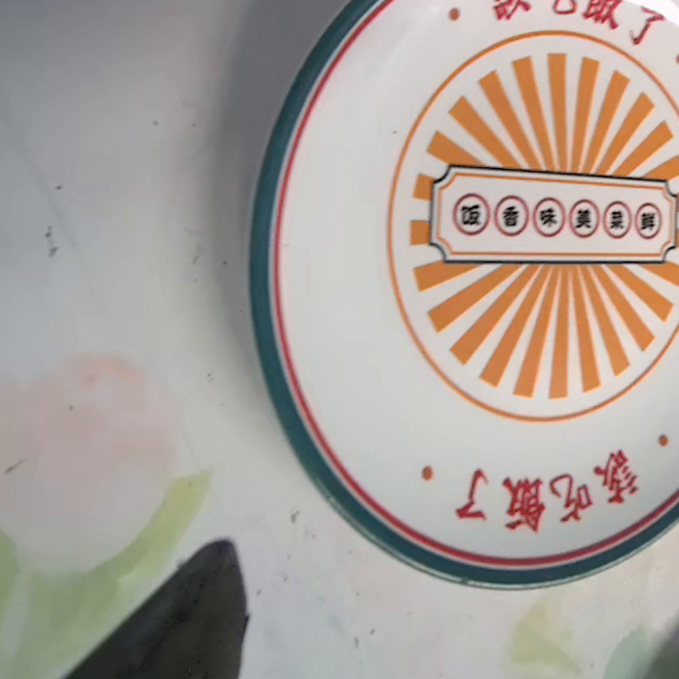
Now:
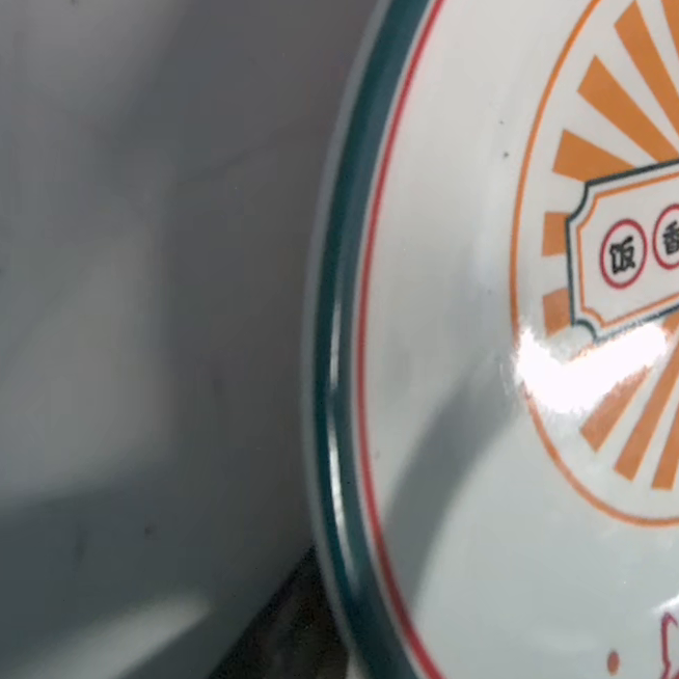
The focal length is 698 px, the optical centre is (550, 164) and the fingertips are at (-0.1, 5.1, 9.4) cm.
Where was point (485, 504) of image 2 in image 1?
[347, 319]
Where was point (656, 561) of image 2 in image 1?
[474, 429]
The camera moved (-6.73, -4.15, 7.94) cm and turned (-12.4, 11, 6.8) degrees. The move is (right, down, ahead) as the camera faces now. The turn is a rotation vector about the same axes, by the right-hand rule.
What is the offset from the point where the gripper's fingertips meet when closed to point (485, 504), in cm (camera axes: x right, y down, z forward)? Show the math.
In image 1: (347, 319)
Lens distortion: small
Without the rotation = (347, 319) rotated by (12.4, -11, -6.8) degrees = (212, 203)
Parallax in y = 203 - 504 = -301 px
Pixels from centre = 203 - 164 = 39 px
Depth = (focal length * move down - pixels from centre * move ahead) / parallax = (698 * (-4.15) - 39 * 7.94) / (-301) = (-2896.7 - 309.66) / (-301) = -3206.36 / (-301) = 10.7 cm
Right of the camera ≈ -1.0 cm
Down from the camera ≈ 4.8 cm
From the fingertips = (right, down, depth) - fingertips = (-1.0, 4.8, 10.7) - (-0.1, 5.1, 9.4) = (-0.9, -0.3, 1.3) cm
If I closed now, would that point be between the fingertips? maybe
